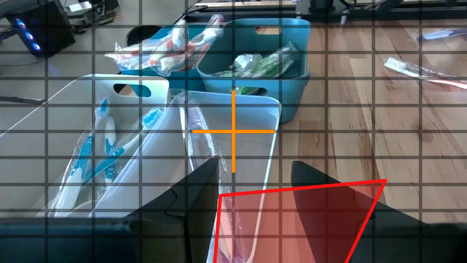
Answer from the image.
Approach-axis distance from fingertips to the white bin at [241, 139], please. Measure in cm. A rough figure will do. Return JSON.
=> {"value_cm": 19}
